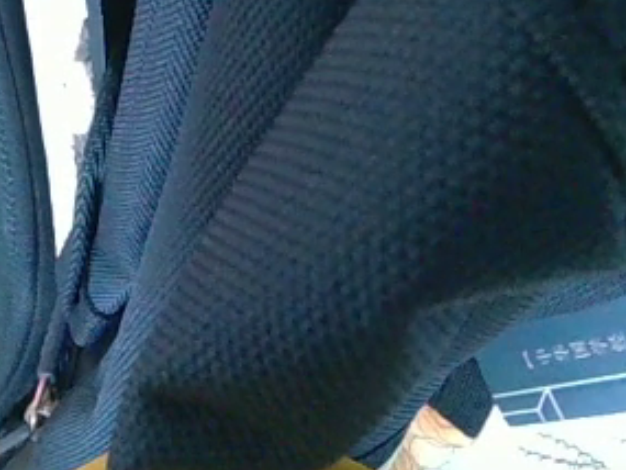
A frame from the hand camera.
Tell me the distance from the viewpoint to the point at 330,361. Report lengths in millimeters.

Roughly 63mm.

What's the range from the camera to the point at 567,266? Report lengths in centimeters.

Roughly 6.3cm.

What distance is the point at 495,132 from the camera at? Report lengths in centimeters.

Roughly 5.7cm.

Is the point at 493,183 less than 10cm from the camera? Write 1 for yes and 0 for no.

1

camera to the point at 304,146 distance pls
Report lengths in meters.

Roughly 0.064m.

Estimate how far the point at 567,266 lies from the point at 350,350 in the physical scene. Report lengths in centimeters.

Roughly 1.6cm.

